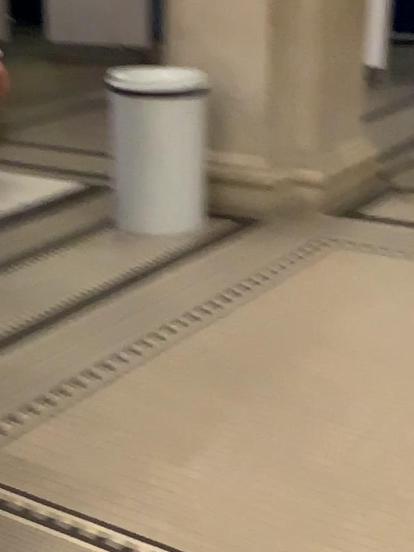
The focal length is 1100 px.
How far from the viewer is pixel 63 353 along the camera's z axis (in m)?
3.77

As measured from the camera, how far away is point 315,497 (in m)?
2.88

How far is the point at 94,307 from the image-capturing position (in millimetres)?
4197

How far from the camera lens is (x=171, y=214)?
16.1 feet

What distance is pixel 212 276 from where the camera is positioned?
4550mm

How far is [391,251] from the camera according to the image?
4957mm

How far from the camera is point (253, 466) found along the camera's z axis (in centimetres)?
303

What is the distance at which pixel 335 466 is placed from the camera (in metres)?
3.04
